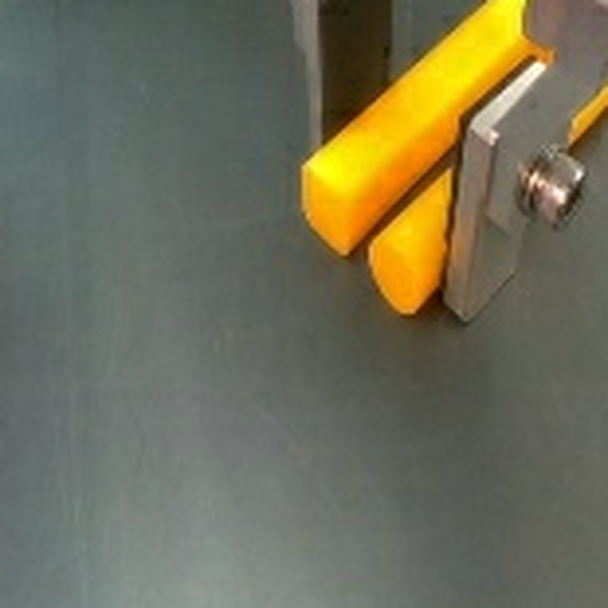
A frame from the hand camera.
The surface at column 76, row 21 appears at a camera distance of 20.0 centimeters.
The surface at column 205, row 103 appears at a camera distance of 17.8 centimeters.
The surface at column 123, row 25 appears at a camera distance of 19.8 centimeters.
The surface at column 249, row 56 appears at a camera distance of 18.7 centimeters.
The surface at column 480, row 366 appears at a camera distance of 13.0 centimeters.
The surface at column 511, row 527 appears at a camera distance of 11.3 centimeters.
